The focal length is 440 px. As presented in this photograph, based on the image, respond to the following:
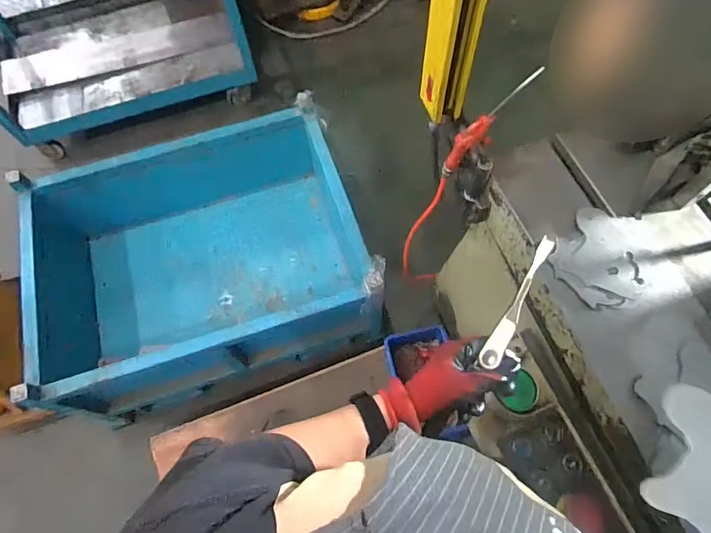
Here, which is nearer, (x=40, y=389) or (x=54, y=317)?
(x=40, y=389)

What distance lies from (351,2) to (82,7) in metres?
1.294

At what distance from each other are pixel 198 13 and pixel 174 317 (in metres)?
1.591

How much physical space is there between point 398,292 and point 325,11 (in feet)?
5.217

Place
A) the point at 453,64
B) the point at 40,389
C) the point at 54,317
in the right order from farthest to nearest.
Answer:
the point at 54,317 → the point at 40,389 → the point at 453,64

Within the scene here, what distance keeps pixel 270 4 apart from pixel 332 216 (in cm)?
126.4

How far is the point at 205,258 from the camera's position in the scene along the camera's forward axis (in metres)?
1.650

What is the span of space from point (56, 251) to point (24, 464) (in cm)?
78.8

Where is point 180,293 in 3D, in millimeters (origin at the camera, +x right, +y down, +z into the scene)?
(-634, 98, 1612)

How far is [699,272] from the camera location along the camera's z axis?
2.311ft

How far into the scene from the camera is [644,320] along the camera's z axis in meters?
0.651

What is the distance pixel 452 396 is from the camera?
48.7 centimetres

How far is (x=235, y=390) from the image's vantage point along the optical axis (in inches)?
64.01

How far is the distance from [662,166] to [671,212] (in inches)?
3.05

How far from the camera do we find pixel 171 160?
1.643 meters

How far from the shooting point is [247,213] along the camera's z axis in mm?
1656

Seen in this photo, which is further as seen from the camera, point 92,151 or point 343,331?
point 92,151

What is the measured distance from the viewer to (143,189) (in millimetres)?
1660

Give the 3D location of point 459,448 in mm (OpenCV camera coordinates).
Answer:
(88, 154, 369)

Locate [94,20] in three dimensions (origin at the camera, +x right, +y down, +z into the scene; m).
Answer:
(-1.240, -1.170, 2.163)

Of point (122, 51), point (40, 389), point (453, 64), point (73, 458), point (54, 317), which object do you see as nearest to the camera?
point (453, 64)

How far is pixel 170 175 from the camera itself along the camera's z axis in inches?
65.28
